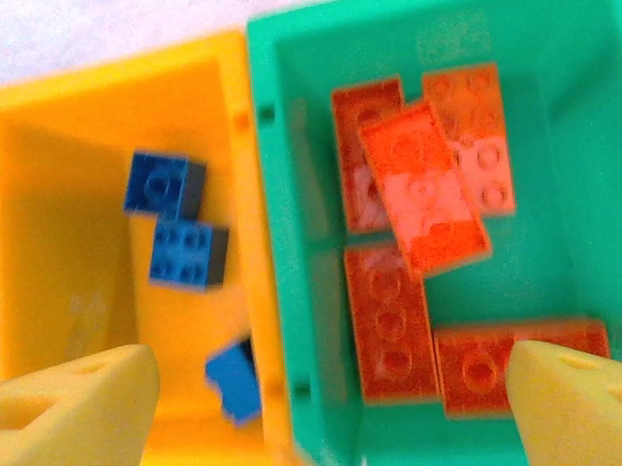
Prompt: To slide the small blue brick at pixel (166, 184) to the horizontal centre of the photo, which way should it move, left or right?
Response: Right.

Prompt: From the camera's view, which way, right or left, would the gripper need to slide to meet the small blue brick at pixel (166, 184)?
Response: Left.

Prompt: A sideways reach starts at the blue square brick at pixel (230, 369) and ends at the orange brick at pixel (389, 305). Which image direction is that, right or left?
Response: Right.

